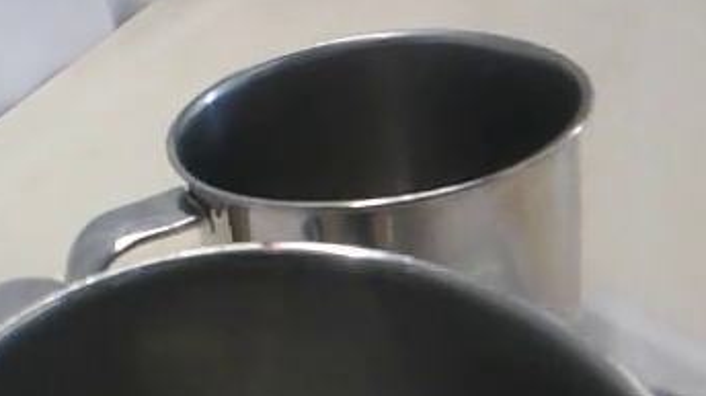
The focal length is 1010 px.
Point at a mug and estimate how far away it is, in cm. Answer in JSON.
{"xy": [421, 142], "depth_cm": 23.9}
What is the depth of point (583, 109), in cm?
18.8
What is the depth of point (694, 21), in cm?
43.4
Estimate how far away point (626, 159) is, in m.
0.337
